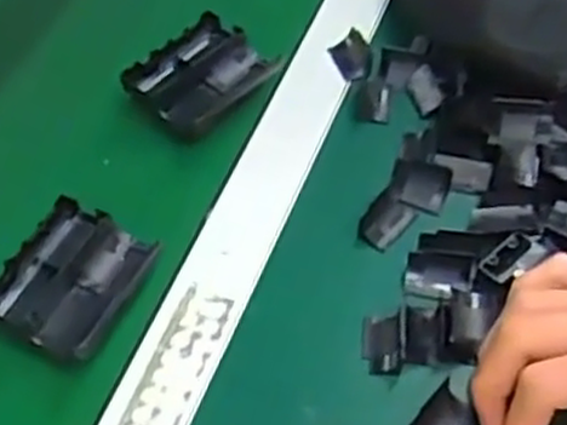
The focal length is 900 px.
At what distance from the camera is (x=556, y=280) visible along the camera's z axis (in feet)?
1.391

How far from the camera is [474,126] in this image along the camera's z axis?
0.506 metres

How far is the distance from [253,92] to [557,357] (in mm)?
253

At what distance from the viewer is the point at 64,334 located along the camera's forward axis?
1.470ft

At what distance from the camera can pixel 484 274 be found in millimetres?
453

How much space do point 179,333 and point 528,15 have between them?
27.8cm

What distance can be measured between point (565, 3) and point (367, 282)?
0.732ft

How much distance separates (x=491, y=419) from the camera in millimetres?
406

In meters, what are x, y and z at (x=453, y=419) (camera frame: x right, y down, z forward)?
(0.078, 0.095, 0.418)

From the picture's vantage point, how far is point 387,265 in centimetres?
47.8

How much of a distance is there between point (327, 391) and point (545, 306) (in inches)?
5.28

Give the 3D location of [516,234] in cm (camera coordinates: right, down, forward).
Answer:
(11.7, 1.1, 46.1)

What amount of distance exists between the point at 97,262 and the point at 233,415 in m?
0.109

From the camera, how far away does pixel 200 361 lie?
0.445 m

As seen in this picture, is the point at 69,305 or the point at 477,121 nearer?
the point at 69,305

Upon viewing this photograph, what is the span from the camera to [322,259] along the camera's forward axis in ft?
1.567

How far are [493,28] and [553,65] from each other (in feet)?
0.146

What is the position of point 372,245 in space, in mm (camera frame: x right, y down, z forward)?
(47, 17, 480)

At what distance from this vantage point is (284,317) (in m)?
0.482
